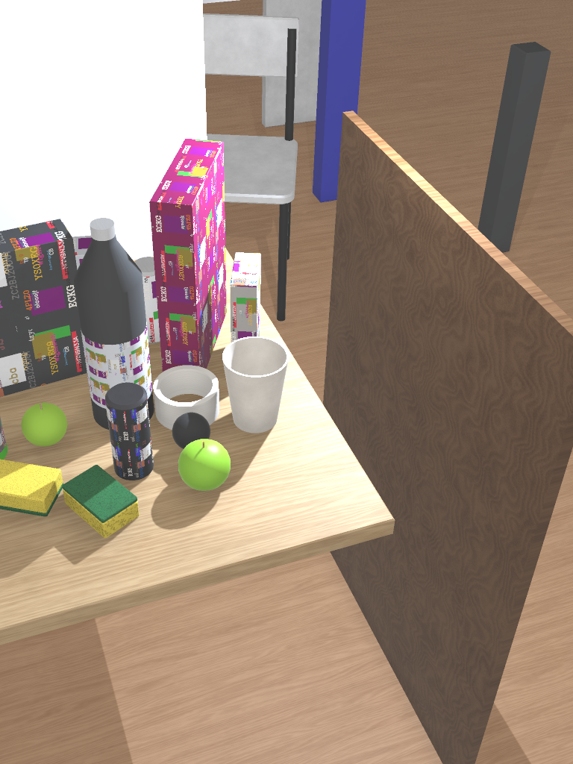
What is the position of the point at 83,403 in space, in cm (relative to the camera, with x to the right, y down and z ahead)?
(-29.9, 3.1, 134.9)

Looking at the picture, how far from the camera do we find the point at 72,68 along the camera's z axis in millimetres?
1537

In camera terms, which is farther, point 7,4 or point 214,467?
point 7,4

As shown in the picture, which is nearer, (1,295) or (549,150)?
(1,295)

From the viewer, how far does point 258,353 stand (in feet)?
4.289

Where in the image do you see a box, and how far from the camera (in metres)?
(245, 296), 1.305 metres

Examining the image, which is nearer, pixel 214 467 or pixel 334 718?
pixel 214 467

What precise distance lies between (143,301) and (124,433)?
179mm

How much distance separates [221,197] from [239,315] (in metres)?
0.193

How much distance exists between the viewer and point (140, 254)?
5.916ft

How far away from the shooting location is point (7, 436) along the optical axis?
50.76 inches

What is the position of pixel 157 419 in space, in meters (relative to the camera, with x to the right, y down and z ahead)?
(-0.188, 0.055, 1.325)

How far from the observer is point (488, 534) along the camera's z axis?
1453 mm

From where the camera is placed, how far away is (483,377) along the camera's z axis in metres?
1.361

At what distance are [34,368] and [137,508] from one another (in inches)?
12.46

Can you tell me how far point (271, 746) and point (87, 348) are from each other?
1044 mm

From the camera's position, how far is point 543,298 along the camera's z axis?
47.03 inches

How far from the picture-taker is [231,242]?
339.5 cm
